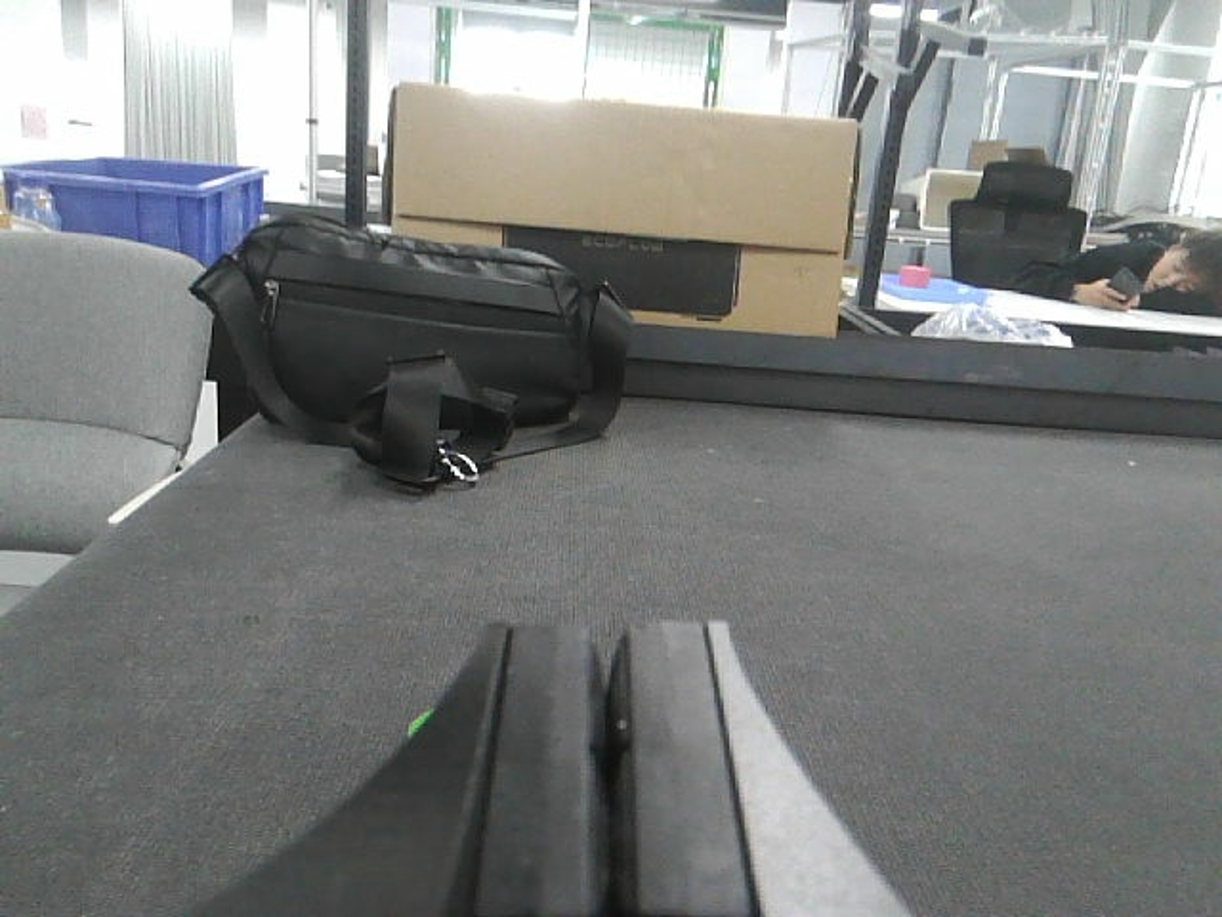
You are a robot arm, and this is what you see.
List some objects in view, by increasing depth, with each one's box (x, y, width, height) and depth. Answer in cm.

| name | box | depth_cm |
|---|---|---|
| black sling bag | [191, 218, 441, 269] | 68.5 |
| cardboard box | [390, 84, 467, 252] | 91.2 |
| gray fabric chair | [0, 231, 210, 323] | 114.7 |
| blue plastic crate | [0, 159, 267, 107] | 142.3 |
| smartphone | [1107, 267, 37, 33] | 220.4 |

